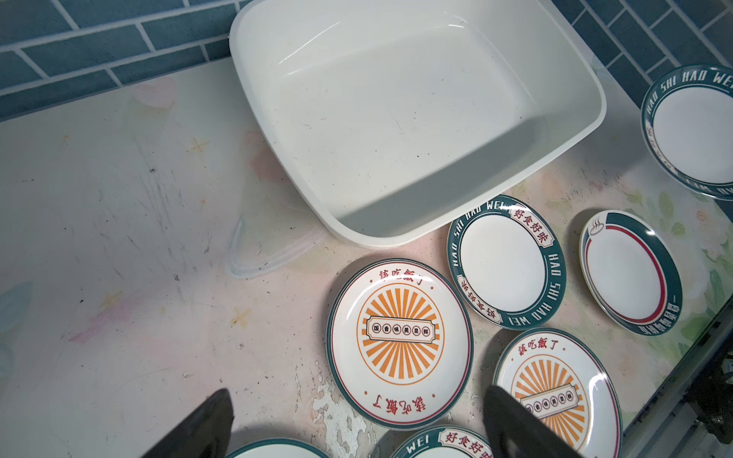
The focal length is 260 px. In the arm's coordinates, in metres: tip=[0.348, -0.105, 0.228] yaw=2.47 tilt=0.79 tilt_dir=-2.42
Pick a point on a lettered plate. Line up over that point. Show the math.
Lettered plate: at (398, 334)
Spot straight below the gripper: (326, 349)
Offset right in the image: about 0.087 m
Offset up in the image: about 0.013 m
Image right, in the arm's axes = (cos(yaw), sin(yaw)) = (cos(2.47), sin(2.47)) = (-0.783, 0.622)
Image up, in the arm's axes = (-sin(yaw), cos(yaw)) = (-0.622, -0.783)
Move = offset right * image right + offset up * image up = 0.087 * (-0.783, 0.622) + 0.013 * (-0.622, -0.783) = (-0.076, 0.044) m
Target = tip + move = (0.348, -0.105) + (-0.076, 0.044) = (0.272, -0.061) m
Length of the move = sqrt((-0.076)^2 + 0.044^2) = 0.088 m
Lined up already (within 0.02 m)? 0.088 >= 0.02, so no
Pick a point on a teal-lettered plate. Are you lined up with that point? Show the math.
Teal-lettered plate: at (505, 252)
Spot straight below the gripper: (326, 349)
Offset right in the image: about 0.255 m
Offset up in the image: about 0.118 m
Image right, in the arm's axes = (cos(yaw), sin(yaw)) = (cos(2.47), sin(2.47)) = (-0.783, 0.622)
Image up, in the arm's axes = (-sin(yaw), cos(yaw)) = (-0.622, -0.783)
Move = offset right * image right + offset up * image up = 0.255 * (-0.783, 0.622) + 0.118 * (-0.622, -0.783) = (-0.273, 0.066) m
Target = tip + move = (0.348, -0.105) + (-0.273, 0.066) = (0.075, -0.039) m
Length of the move = sqrt((-0.273)^2 + 0.066^2) = 0.281 m
Lined up (within 0.02 m)? 0.281 >= 0.02, so no
